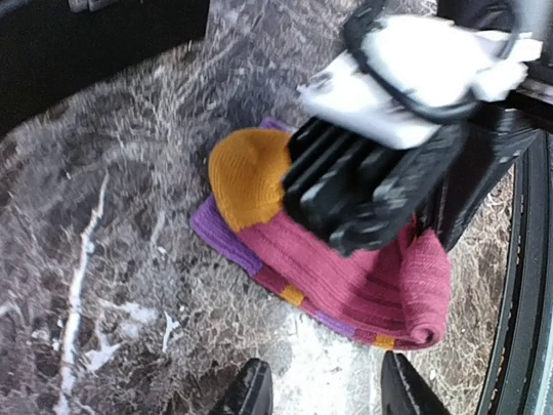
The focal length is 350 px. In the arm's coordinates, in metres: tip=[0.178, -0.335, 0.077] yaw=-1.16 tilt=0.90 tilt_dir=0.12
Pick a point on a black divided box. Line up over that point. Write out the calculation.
Black divided box: at (92, 6)
Spot straight below the gripper: (275, 356)
Gap right in the image ≈ -0.105 m
Gap up in the image ≈ 0.133 m
Image right, in the arm's axes = (cos(yaw), sin(yaw)) = (cos(-1.16), sin(-1.16)) = (0.399, -0.917)
Image up, in the arm's axes = (-sin(yaw), cos(yaw)) = (0.917, 0.399)
Move = gap right · image right + gap up · image up = -0.105 · (0.399, -0.917) + 0.133 · (0.917, 0.399) = (0.080, 0.149) m
Target = tip + move = (0.178, -0.335) + (0.080, 0.149) = (0.258, -0.186) m
Distance to move = √(0.080² + 0.149²) = 0.169 m
Already lined up (within 0.02 m)? 0.169 ≥ 0.02, so no
